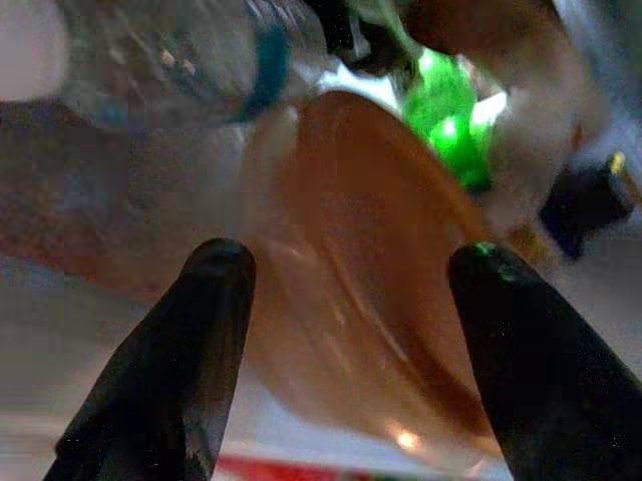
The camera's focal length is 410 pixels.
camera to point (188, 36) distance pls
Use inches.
Roughly 5.0 in.
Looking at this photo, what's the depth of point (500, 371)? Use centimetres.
Roughly 7.5 cm.
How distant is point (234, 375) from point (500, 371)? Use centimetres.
Roughly 5.3 cm.
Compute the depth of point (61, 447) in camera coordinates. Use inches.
Roughly 2.2 in.
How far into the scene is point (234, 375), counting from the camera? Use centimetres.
Roughly 8.5 cm.
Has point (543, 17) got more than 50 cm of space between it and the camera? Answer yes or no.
No.
